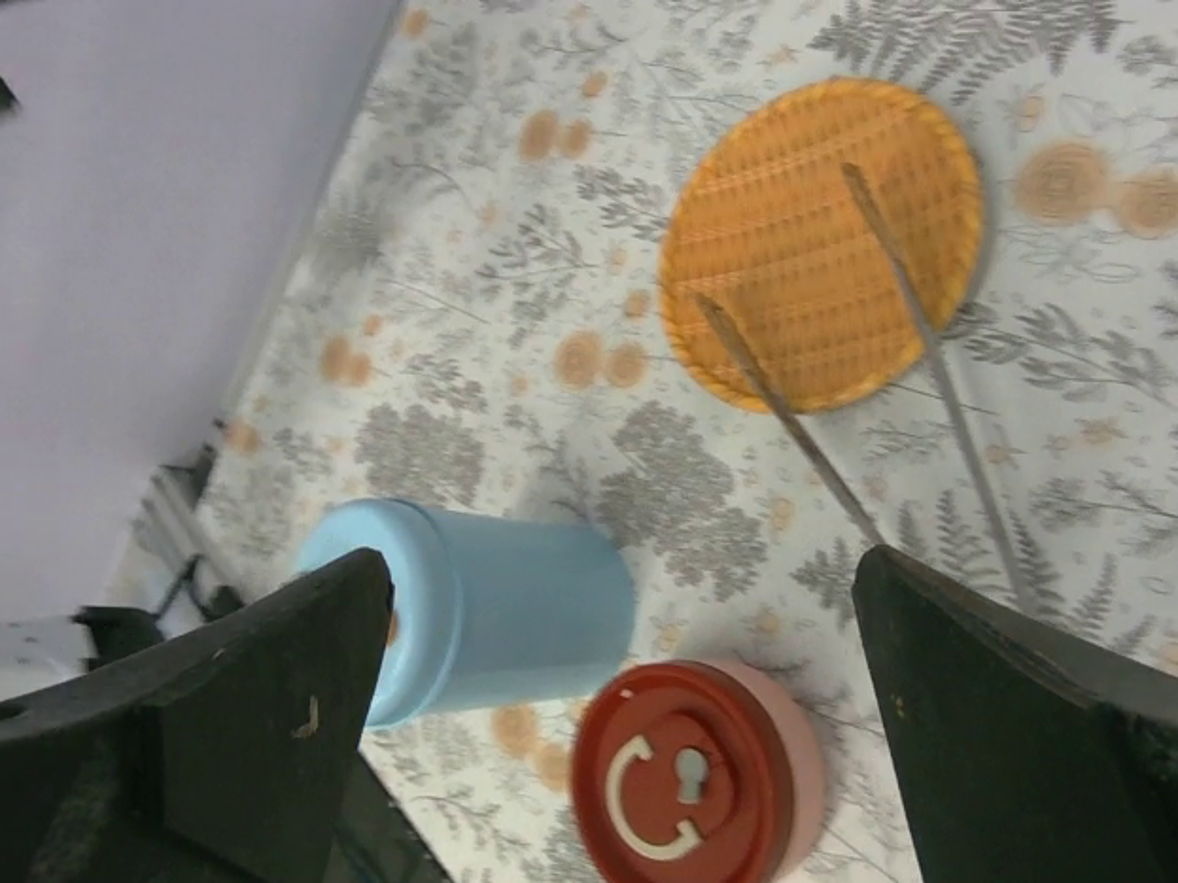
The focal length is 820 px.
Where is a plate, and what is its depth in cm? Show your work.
Position in the image: (802, 227)
Endpoints: (707, 388), (934, 104)
Apparent size = sqrt((934 - 707)^2 + (388 - 104)^2) = 364 px
Physical size: about 17.6 cm
Distance = focal length * physical size / apparent size = 820 * 17.6 / 364 = 39.6 cm
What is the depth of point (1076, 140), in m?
0.371
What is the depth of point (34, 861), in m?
0.062
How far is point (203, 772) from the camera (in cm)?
8.5
